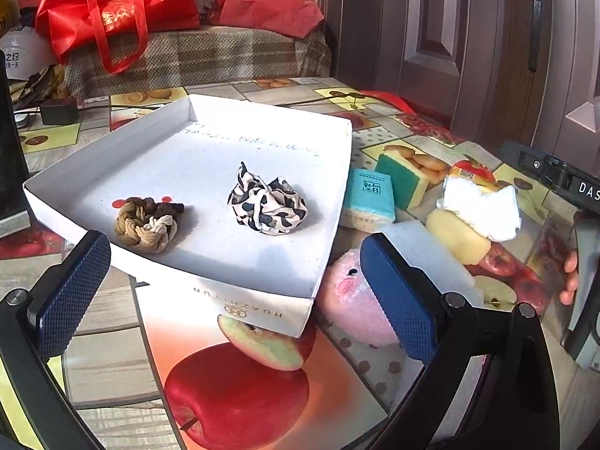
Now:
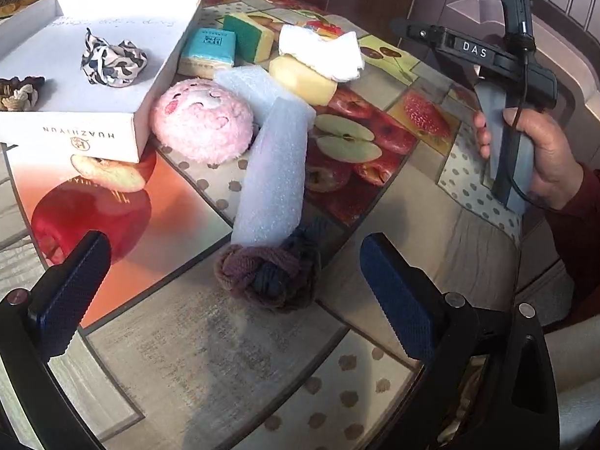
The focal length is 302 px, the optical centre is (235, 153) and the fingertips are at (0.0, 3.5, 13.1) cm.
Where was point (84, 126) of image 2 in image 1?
[248, 301]
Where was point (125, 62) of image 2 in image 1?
[286, 213]
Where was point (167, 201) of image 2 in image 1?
[325, 383]
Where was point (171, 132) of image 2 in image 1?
[343, 314]
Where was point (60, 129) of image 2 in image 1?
[215, 295]
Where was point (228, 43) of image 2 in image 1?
[387, 191]
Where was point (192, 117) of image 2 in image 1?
[372, 303]
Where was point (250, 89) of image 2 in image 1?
[416, 255]
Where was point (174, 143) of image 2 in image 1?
[342, 323]
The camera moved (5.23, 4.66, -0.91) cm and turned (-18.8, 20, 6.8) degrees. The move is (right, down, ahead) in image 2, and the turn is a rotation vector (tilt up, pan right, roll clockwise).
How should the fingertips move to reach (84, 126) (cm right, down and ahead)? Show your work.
In image 1: (248, 301)
Lens distortion: too large to triangulate
Estimated depth ≈ 16.9 cm
Right of the camera ≈ -9.3 cm
Down from the camera ≈ -1.7 cm
From the fingertips = (right, down, depth) - fingertips = (-9.3, -1.7, 16.9) - (0.0, 3.5, 13.1) = (-9.3, -5.2, 3.8) cm
If I closed now, would that point be between the fingertips? no
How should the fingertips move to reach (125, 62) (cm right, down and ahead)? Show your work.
In image 1: (286, 213)
Lens distortion: too large to triangulate
Estimated depth ≈ 23.3 cm
Right of the camera ≈ -9.2 cm
Down from the camera ≈ -7.6 cm
From the fingertips = (right, down, depth) - fingertips = (-9.2, -7.6, 23.3) - (0.0, 3.5, 13.1) = (-9.2, -11.1, 10.2) cm
If I closed now, would that point be between the fingertips? no
